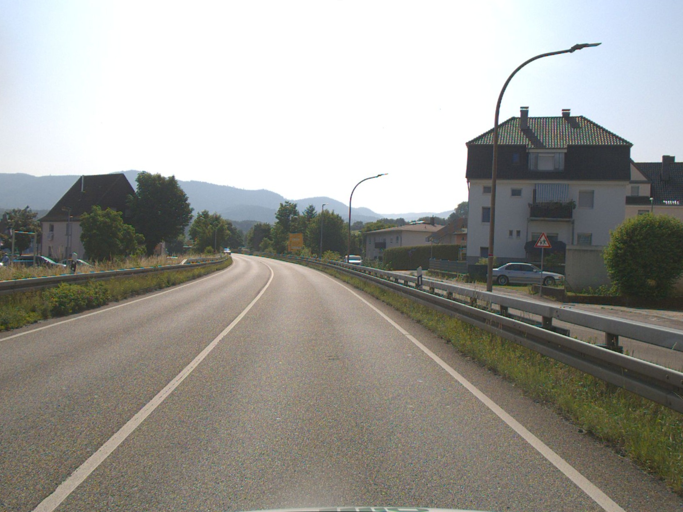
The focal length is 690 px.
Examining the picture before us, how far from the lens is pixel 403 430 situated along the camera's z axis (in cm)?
612

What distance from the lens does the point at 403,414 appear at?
264 inches

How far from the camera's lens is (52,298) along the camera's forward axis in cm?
1632

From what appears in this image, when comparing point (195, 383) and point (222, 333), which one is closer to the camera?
point (195, 383)

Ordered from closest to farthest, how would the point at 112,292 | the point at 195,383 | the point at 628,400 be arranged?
the point at 628,400
the point at 195,383
the point at 112,292

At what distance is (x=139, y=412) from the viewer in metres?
6.61

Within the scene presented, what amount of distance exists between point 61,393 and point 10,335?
6.04 metres

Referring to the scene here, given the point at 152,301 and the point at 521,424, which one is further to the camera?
the point at 152,301

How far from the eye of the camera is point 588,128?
57352 millimetres

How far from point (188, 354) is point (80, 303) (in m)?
8.11

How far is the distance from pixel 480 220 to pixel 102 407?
51.7m

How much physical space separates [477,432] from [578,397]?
4.23 ft

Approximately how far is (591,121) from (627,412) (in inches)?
2197

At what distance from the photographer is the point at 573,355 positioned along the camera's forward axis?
758 cm

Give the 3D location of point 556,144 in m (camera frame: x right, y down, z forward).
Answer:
(17.25, -8.59, 55.45)

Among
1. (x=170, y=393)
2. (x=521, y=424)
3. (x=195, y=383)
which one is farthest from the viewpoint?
(x=195, y=383)

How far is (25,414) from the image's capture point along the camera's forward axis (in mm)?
6639

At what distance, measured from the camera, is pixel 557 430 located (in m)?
6.15

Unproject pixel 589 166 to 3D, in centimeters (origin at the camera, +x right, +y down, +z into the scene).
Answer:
(1951, -671, 5425)

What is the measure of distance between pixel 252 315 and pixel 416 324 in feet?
14.0

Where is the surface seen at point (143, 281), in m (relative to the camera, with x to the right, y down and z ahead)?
(-7.30, 0.89, 25.30)

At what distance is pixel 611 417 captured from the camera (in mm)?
5943

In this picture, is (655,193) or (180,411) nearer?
(180,411)
